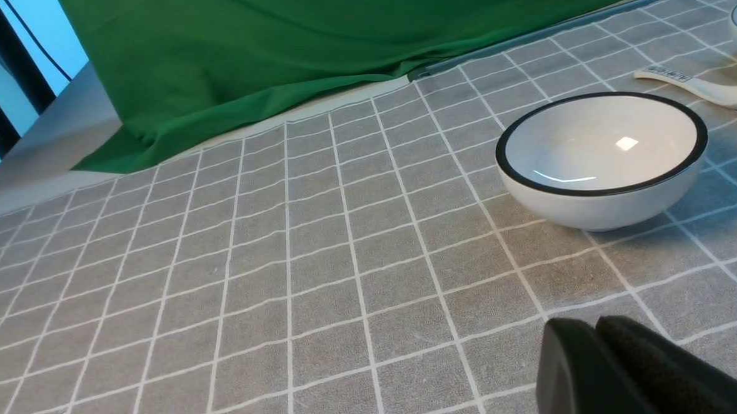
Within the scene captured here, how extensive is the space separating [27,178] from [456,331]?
2.059ft

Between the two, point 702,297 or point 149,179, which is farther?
point 149,179

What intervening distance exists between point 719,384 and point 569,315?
0.756 feet

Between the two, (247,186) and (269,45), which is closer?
(247,186)

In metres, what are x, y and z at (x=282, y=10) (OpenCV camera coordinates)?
(-0.089, -0.202, 0.585)

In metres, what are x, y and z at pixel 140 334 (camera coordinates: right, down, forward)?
(-0.160, 0.090, 0.396)

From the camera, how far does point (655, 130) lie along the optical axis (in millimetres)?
345

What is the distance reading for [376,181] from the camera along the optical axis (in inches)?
18.54

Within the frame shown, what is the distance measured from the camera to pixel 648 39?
0.531 metres

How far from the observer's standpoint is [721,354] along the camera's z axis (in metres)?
0.261

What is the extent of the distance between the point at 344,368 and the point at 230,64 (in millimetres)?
407

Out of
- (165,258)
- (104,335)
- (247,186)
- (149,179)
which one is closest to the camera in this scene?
(104,335)

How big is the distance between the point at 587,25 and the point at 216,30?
1.259ft

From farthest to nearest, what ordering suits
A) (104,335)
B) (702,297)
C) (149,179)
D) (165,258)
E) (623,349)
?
(149,179) > (165,258) > (104,335) > (702,297) > (623,349)

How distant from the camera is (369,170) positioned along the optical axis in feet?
1.604

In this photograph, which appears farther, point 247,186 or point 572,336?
point 247,186

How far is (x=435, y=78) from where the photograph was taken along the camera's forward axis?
1.970ft

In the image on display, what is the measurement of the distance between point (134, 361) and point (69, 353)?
0.211 feet

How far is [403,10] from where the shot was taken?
60.6 cm

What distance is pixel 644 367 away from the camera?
9.5 centimetres

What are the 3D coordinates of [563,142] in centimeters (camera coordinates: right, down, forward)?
(12.9, -4.3, 37.7)

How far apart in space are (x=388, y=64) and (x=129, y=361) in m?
0.410

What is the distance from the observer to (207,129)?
64.2 centimetres
